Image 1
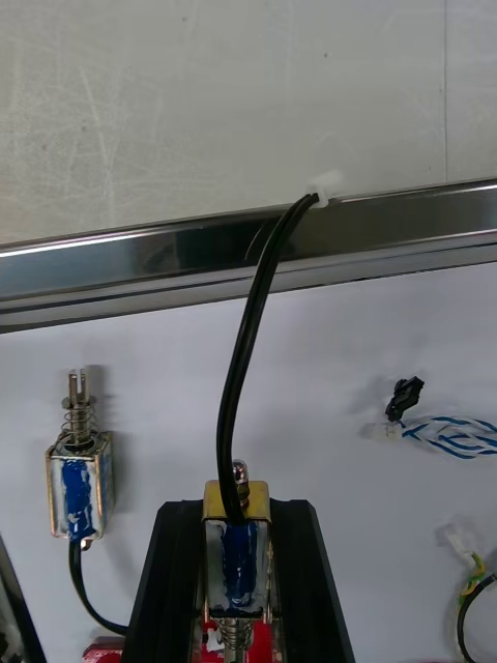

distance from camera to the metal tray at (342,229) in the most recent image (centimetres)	9
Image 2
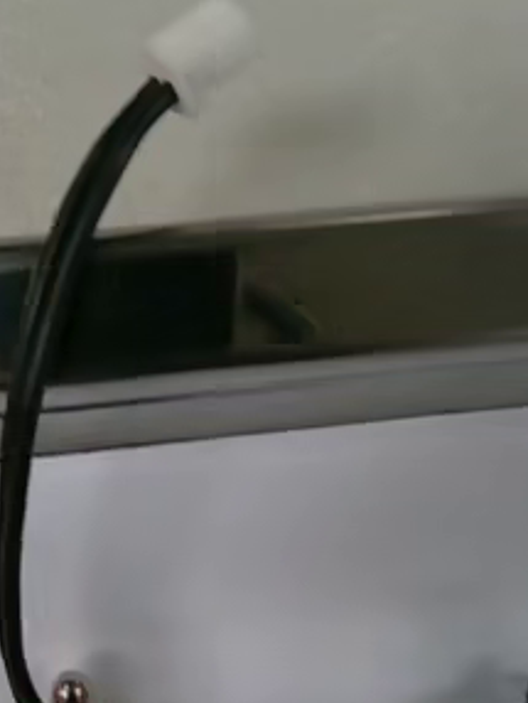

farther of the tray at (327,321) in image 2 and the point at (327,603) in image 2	point at (327,603) in image 2
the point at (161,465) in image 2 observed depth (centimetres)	11
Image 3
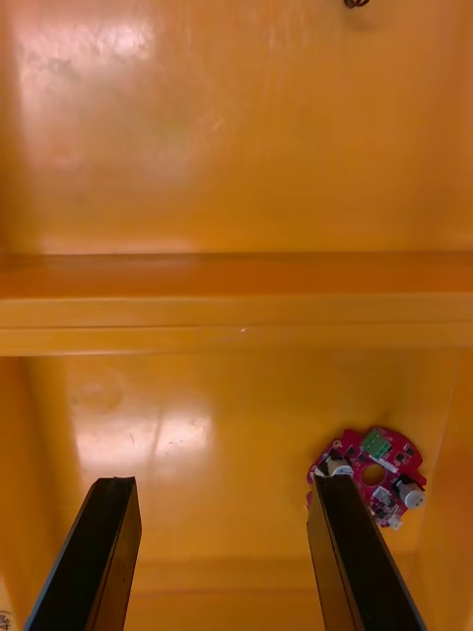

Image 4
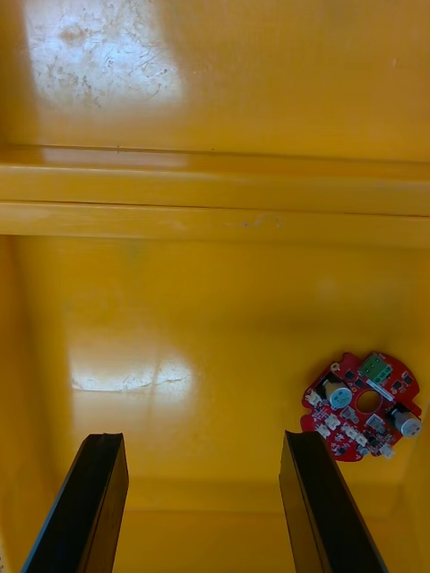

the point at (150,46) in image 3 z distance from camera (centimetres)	20
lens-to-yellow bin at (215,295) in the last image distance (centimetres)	23
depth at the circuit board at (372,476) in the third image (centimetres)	29
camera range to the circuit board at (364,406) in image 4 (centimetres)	26
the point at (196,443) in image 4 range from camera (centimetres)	28
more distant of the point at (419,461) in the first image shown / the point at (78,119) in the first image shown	point at (419,461) in the first image shown
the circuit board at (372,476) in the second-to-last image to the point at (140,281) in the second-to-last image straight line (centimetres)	23
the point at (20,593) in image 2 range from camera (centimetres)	10
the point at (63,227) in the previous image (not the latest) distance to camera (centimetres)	23
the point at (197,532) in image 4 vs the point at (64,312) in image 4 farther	point at (197,532) in image 4
